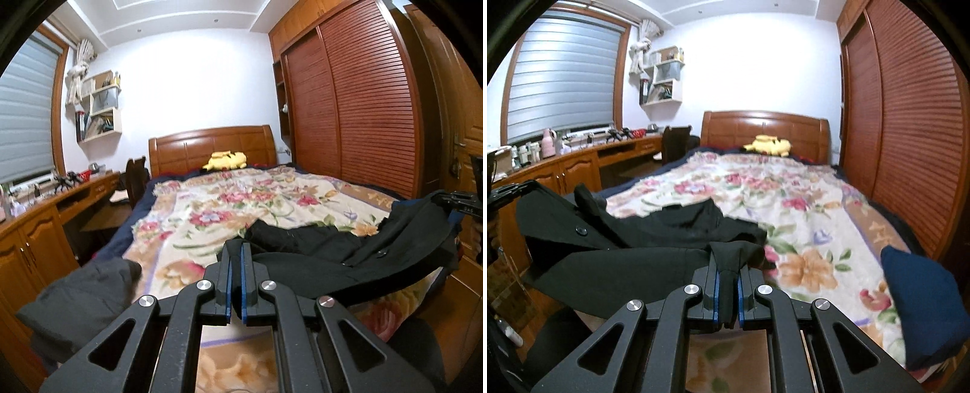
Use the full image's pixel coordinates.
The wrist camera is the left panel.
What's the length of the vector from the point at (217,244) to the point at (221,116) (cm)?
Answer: Around 171.1 cm, point to point.
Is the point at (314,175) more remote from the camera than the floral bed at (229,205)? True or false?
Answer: True
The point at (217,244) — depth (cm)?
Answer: 60.9 cm, roughly.
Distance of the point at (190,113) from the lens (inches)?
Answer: 71.6 in or so.
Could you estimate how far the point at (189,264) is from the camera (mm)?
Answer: Roughly 509 mm from the viewpoint.
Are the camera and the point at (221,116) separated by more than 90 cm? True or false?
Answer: True
